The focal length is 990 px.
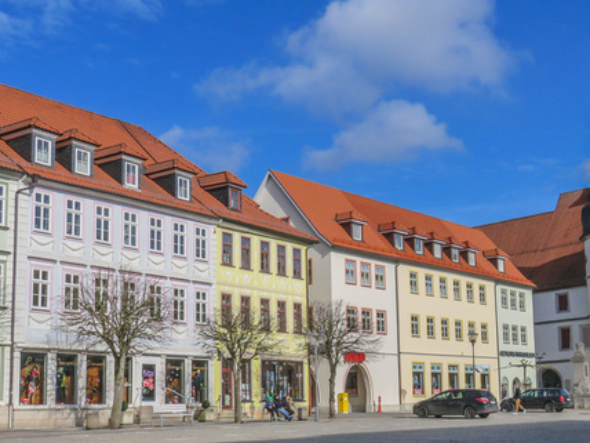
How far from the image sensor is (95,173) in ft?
131

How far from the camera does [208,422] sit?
130 feet

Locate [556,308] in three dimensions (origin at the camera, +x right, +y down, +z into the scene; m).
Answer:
(21.06, 7.02, 78.60)

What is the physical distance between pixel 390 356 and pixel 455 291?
9.17 meters

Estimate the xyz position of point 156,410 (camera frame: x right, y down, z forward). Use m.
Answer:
(-5.56, 7.59, 40.16)

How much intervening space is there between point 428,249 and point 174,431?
3405 centimetres

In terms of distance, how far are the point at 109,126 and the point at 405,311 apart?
21.2 meters

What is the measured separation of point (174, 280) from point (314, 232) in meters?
13.0

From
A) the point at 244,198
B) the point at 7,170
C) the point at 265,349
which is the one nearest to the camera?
the point at 7,170

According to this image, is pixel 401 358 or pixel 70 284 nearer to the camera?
pixel 70 284

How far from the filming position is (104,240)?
38975mm

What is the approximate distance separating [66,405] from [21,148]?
9582 millimetres

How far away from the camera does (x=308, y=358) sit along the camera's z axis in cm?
4903

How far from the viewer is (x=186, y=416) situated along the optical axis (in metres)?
39.6

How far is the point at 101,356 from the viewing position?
38.3 metres

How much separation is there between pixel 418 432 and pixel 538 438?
5277mm

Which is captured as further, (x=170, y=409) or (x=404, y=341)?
(x=404, y=341)

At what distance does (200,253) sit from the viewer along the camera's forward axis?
4349 cm

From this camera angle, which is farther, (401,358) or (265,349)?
(401,358)

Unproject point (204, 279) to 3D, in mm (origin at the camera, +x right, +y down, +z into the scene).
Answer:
(-3936, 2530, 43466)

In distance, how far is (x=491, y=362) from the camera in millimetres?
65382

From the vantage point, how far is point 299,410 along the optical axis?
140 ft

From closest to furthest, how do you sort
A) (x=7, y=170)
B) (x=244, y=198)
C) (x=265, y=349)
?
1. (x=7, y=170)
2. (x=265, y=349)
3. (x=244, y=198)
